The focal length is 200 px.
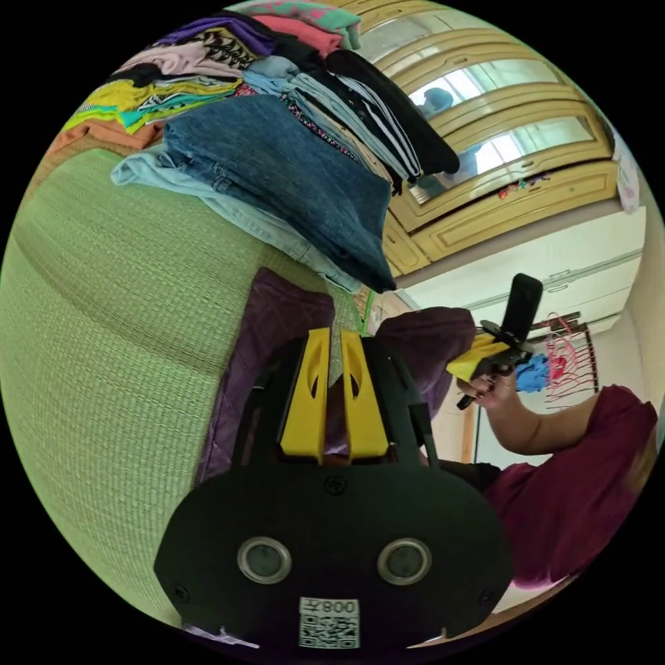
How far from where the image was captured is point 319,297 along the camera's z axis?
0.385 metres

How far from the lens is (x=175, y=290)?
0.248 meters

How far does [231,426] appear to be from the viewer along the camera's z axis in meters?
0.251

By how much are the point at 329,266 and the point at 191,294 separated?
0.278 metres

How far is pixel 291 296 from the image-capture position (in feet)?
1.159

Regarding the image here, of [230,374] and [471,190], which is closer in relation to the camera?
[230,374]

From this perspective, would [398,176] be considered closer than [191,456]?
No

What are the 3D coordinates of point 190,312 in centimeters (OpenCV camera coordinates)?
(-23.2, -4.1, 26.2)

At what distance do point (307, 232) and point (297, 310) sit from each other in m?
0.143

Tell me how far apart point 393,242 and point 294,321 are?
5.487ft

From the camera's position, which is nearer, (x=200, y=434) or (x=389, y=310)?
(x=200, y=434)

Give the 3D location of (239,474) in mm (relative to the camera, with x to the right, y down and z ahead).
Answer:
(-30, 43, 49)

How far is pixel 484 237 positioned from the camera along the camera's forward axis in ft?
4.357

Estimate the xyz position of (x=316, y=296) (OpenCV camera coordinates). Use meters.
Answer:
(-0.035, -0.083, 0.383)

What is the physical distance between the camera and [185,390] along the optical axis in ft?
0.768

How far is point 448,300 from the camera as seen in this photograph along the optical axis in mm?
2117

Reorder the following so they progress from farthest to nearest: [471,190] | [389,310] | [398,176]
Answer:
1. [389,310]
2. [471,190]
3. [398,176]

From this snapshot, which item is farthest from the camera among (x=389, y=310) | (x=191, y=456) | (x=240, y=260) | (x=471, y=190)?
(x=389, y=310)

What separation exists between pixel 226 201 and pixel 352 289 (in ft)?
1.086

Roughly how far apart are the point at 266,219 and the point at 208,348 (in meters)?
0.251

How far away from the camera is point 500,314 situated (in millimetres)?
2061

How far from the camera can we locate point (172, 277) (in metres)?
0.245

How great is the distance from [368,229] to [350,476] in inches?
20.59
